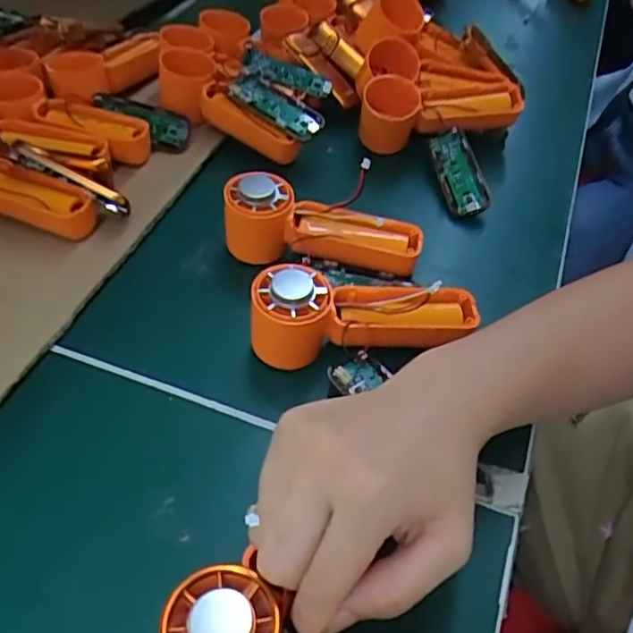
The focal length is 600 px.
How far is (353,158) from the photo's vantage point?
0.50 m

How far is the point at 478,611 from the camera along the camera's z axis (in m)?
0.27

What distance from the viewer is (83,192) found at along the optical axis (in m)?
0.40

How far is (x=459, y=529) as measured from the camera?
23.2cm

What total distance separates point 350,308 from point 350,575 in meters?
0.16

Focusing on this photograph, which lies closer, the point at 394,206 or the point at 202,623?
the point at 202,623

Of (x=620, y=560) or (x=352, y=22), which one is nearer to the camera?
(x=620, y=560)

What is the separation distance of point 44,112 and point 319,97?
0.22 metres

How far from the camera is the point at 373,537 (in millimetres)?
215

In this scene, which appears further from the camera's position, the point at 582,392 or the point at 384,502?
the point at 582,392

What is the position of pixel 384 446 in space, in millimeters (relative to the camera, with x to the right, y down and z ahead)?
(26, 49, 228)

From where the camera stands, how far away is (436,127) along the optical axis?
0.48 m

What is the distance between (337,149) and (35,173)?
0.23 metres

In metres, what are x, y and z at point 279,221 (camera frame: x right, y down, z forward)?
(-0.023, -0.060, 0.382)

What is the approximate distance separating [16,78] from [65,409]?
0.28m

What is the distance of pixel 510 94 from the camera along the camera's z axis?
1.580ft

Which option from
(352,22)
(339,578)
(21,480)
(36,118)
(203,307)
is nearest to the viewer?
(339,578)

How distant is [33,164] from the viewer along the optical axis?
1.286 ft

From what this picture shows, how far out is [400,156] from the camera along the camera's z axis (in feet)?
1.61

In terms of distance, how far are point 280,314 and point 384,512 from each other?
135 mm

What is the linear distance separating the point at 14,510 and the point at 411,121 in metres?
0.38

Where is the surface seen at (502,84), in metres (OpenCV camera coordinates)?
(0.152, -0.191, 0.496)

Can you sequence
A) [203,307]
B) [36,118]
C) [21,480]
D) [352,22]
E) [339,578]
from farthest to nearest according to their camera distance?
1. [352,22]
2. [36,118]
3. [203,307]
4. [21,480]
5. [339,578]
